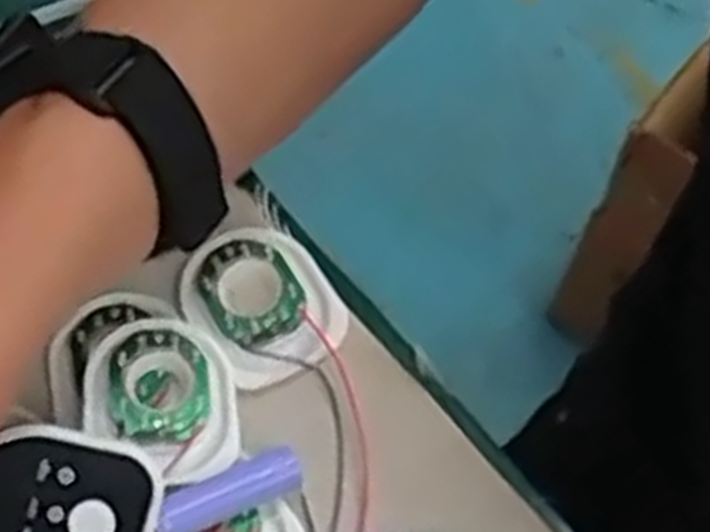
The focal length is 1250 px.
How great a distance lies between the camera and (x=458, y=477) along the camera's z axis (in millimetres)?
404

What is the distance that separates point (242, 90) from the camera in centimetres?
38.5

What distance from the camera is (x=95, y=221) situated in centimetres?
31.8

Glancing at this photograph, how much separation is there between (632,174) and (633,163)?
10mm

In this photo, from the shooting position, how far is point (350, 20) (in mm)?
399

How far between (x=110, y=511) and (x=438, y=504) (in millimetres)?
106

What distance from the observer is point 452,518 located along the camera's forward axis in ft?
1.30

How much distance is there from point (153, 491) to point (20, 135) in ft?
0.36

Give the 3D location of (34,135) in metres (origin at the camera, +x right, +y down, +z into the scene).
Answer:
(-0.083, -0.034, 0.319)

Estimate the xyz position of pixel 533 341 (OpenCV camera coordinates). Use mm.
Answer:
(198, 85, 1416)

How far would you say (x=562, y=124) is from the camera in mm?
1610

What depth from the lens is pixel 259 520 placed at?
1.275ft

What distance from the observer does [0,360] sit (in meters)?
0.29

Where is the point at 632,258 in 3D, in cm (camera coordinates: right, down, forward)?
(25.3, -0.6, 117.1)

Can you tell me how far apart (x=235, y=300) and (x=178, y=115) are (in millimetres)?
102

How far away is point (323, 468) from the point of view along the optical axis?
0.40m

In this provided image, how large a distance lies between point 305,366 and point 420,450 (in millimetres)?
47
